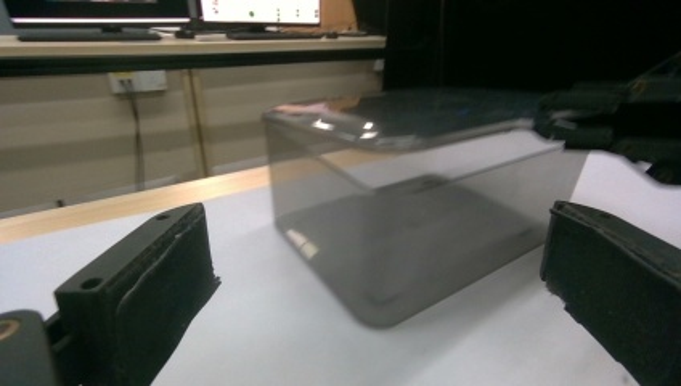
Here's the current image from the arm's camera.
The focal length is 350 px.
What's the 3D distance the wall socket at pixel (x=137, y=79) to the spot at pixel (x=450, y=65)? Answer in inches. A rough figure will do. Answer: Looks like 46 in.
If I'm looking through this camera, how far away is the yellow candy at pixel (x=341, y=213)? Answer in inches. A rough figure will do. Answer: I can't tell, because I don't see any yellow candy.
